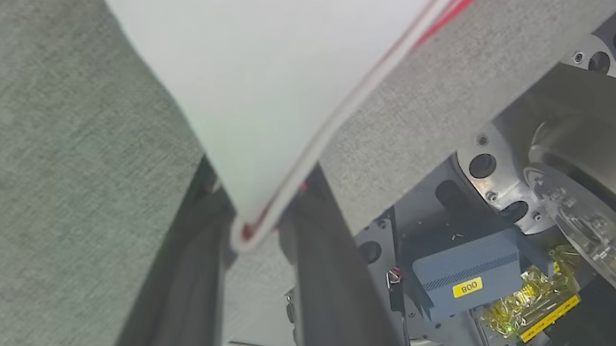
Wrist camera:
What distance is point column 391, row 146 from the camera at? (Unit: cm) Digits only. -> 15.5
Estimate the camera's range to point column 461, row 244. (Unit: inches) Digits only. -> 17.5
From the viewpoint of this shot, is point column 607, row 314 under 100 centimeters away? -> yes
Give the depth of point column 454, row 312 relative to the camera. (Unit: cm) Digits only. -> 49.1
